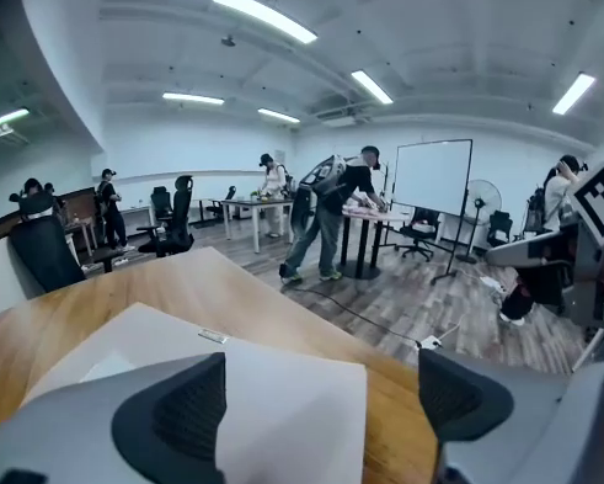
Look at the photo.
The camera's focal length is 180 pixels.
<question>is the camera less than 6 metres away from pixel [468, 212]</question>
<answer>yes</answer>
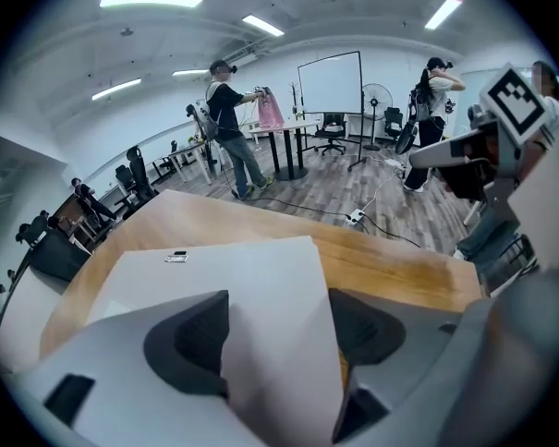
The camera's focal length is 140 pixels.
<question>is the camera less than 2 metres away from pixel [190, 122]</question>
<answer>no</answer>
